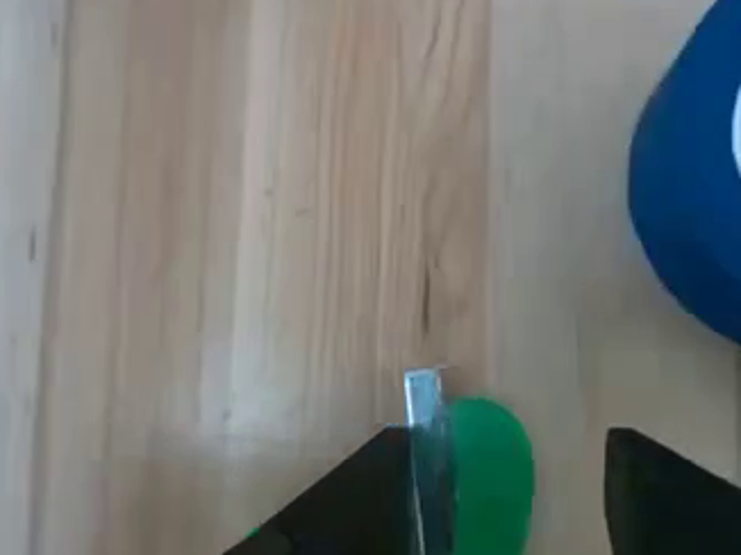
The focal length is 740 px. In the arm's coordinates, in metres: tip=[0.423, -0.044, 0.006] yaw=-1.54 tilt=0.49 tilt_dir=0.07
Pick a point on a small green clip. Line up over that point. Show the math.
Small green clip: at (464, 528)
Going straight down, the gripper lands at: (513, 458)
Gap right in the image ≈ -0.007 m
Gap up in the image ≈ -0.011 m
Image right, in the arm's axes = (cos(yaw), sin(yaw)) = (cos(-1.54), sin(-1.54)) = (0.031, -1.000)
Image up, in the arm's axes = (-sin(yaw), cos(yaw)) = (1.000, 0.031)
Move = gap right × image right + gap up × image up = -0.007 × (0.031, -1.000) + (-0.011) × (1.000, 0.031) = (-0.011, 0.007) m
New position = tip + move = (0.423, -0.044) + (-0.011, 0.007) = (0.412, -0.037) m
Distance to move = √((-0.011)² + 0.007²) = 0.013 m
Lined up to begin with (within 0.02 m)? 0.013 < 0.02, so yes
